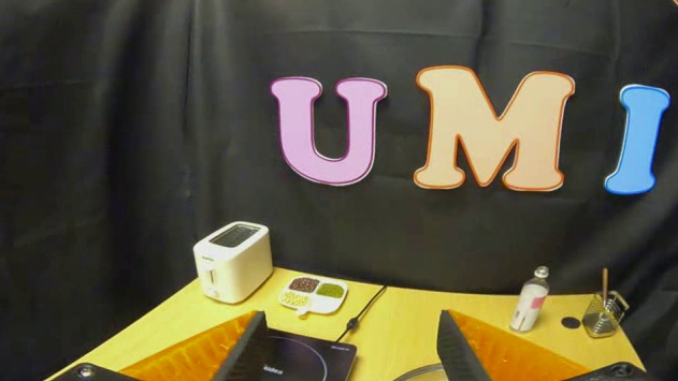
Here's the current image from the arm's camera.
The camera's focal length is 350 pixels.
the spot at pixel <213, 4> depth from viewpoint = 81.1 cm.
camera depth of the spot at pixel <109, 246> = 81.4 cm.
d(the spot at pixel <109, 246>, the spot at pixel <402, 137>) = 86.2 cm.
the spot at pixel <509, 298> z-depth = 75.9 cm.
